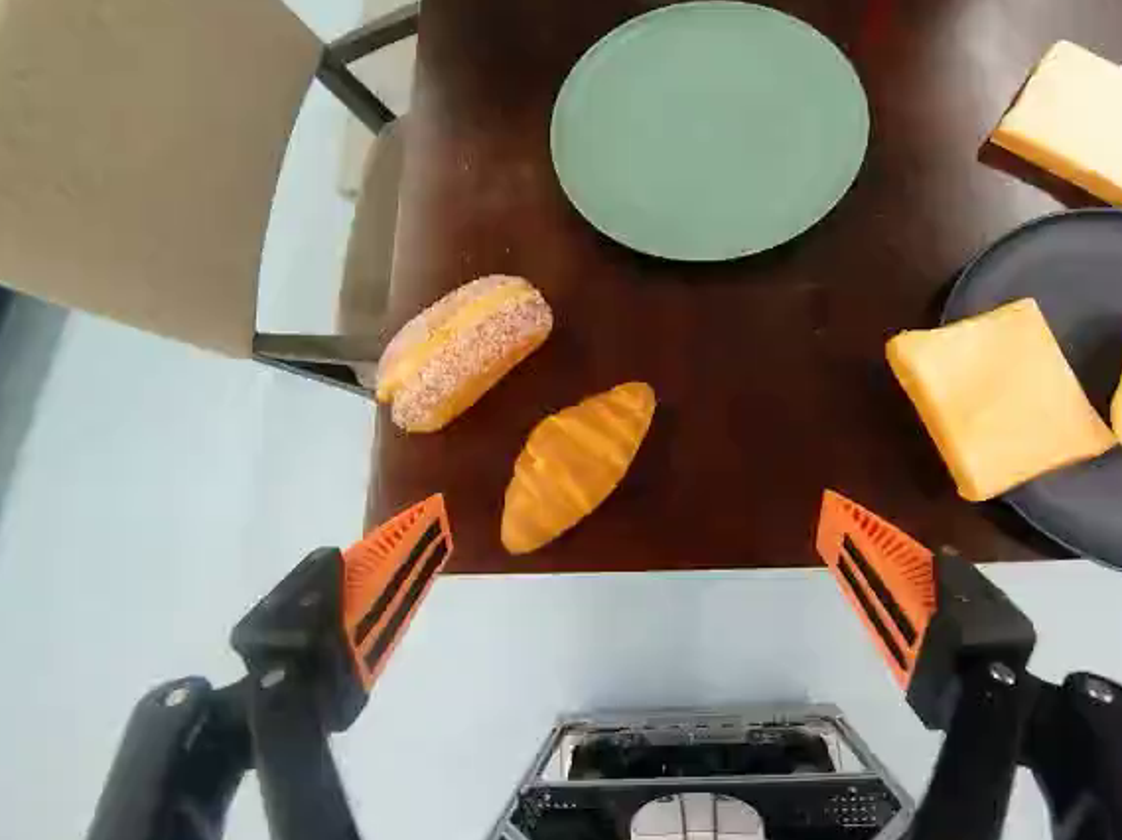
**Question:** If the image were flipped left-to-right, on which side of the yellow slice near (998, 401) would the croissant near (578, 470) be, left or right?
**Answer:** right

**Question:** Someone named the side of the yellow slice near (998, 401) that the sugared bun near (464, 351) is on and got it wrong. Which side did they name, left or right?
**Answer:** right

